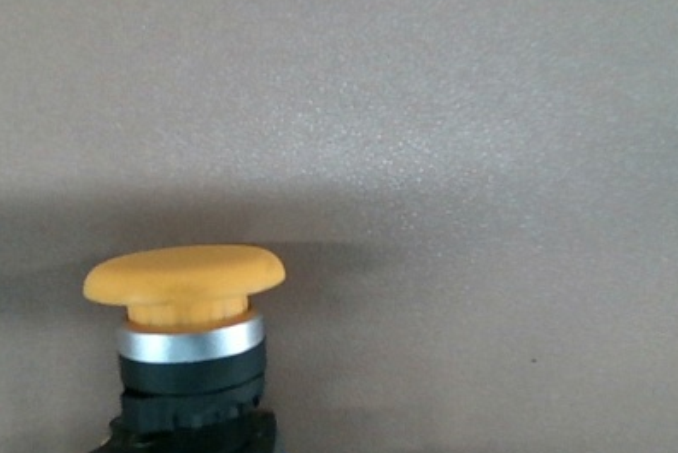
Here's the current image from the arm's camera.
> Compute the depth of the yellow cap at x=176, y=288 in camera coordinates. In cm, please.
Approximately 12.5 centimeters.
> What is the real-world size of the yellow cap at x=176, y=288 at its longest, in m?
Approximately 0.037 meters.
